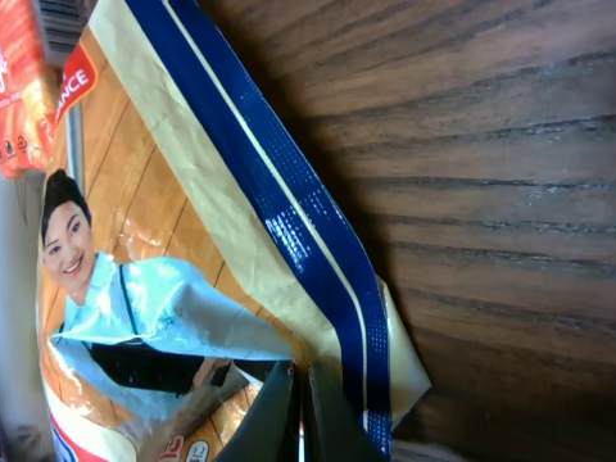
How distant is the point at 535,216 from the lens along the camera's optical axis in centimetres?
6.7

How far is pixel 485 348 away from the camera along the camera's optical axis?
0.252ft

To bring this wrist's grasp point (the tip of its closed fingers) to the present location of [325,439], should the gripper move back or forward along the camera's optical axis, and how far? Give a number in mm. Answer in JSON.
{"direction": "back", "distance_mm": 35}

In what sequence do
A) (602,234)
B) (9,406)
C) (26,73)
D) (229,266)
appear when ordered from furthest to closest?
(9,406), (26,73), (229,266), (602,234)

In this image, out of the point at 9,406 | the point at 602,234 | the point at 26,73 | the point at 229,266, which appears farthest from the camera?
the point at 9,406

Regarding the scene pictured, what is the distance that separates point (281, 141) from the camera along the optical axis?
8.0 cm

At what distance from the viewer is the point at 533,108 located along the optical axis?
6.4cm

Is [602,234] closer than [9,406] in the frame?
Yes

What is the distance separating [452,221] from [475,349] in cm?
2.5

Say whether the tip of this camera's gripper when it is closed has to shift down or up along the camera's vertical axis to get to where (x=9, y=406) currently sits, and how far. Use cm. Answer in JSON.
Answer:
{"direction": "down", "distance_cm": 3.3}

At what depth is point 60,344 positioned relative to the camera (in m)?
0.098

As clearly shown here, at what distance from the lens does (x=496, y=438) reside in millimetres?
79

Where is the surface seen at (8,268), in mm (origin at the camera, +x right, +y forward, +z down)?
(-106, 145, 13)

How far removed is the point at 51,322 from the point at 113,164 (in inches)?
1.73

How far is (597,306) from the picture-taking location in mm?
64

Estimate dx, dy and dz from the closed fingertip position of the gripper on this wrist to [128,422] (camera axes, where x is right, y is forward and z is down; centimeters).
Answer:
(-4.0, 0.1, 1.0)

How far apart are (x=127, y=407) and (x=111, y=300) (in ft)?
0.086

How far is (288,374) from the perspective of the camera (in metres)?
0.084

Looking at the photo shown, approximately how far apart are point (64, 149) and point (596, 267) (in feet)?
0.356

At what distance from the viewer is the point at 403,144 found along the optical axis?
3.09 inches

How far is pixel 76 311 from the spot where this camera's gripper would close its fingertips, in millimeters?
55

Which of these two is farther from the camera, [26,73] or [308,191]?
[26,73]

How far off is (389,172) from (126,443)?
0.086 meters

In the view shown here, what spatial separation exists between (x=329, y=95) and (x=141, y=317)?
0.200 ft

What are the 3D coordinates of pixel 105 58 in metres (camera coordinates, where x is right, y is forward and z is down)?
(-0.043, 0.087, -0.037)

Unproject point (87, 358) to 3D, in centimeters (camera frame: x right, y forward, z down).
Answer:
(-5.1, 9.6, 3.0)
